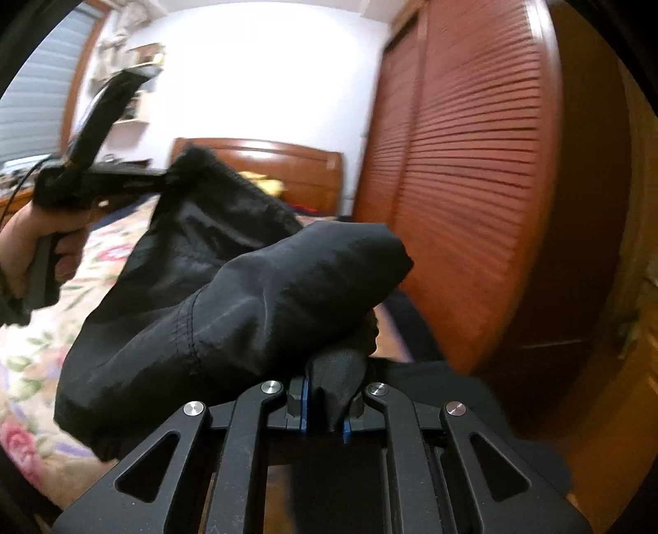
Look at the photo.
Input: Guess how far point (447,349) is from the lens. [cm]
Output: Maybe 55.3 centimetres.
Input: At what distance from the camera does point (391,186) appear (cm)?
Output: Estimated at 107.2 centimetres.
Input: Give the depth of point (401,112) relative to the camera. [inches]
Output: That's 39.8 inches.
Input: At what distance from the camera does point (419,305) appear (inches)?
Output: Roughly 28.5 inches.
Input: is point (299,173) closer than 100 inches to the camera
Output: yes
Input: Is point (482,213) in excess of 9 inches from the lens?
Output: yes
